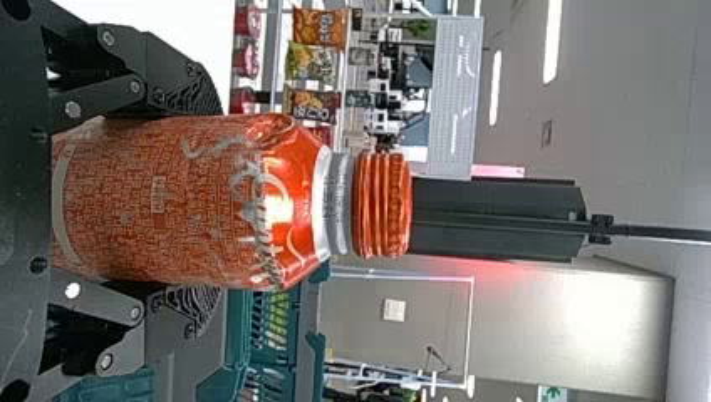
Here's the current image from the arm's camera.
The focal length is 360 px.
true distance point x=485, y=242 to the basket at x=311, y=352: 1.14 m.
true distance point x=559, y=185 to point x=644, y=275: 1.13 m.
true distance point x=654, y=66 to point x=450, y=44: 2.15 m.
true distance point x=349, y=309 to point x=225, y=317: 2.14 m.
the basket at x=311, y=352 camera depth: 0.53 m.
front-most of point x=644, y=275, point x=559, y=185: Point x=559, y=185.
